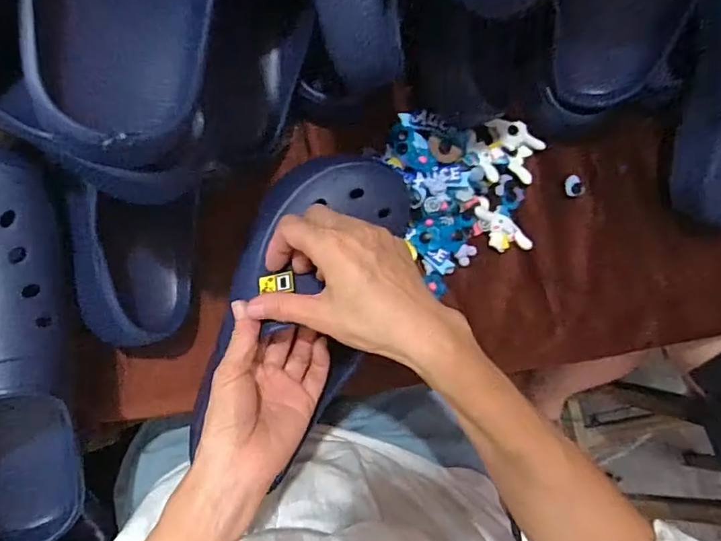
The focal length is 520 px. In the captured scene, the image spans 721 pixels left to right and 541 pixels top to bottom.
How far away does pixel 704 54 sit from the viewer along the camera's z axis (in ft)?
1.668

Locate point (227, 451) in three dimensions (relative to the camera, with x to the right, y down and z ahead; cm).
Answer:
(-8.5, 11.6, 32.2)

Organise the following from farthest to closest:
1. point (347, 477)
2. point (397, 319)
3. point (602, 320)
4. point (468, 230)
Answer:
point (602, 320) > point (468, 230) > point (347, 477) > point (397, 319)

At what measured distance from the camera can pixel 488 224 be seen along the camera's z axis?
0.509m

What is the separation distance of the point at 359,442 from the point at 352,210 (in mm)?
253

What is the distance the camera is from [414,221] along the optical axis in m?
0.492

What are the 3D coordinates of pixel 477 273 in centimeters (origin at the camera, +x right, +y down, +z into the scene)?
(10.4, 0.3, 50.6)

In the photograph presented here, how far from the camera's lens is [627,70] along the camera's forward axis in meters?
0.496

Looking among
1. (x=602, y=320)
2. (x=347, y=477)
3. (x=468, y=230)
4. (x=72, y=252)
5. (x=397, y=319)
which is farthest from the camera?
(x=602, y=320)

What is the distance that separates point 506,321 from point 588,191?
154 millimetres

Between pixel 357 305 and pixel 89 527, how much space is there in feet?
1.590

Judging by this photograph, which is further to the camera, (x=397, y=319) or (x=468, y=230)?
(x=468, y=230)

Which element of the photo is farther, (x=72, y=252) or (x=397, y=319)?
(x=72, y=252)

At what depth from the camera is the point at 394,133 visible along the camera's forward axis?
1.647 feet

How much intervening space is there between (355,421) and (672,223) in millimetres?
362

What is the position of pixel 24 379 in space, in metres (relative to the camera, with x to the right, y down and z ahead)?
(-0.211, 0.068, 0.299)

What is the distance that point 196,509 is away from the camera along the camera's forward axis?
315mm

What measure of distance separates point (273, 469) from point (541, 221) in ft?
1.140

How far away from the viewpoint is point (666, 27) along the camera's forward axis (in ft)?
1.557

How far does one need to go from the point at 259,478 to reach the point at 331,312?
4.56 inches

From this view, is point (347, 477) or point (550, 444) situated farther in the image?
point (347, 477)

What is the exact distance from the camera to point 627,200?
21.92 inches

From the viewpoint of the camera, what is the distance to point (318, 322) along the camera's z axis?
0.333 m
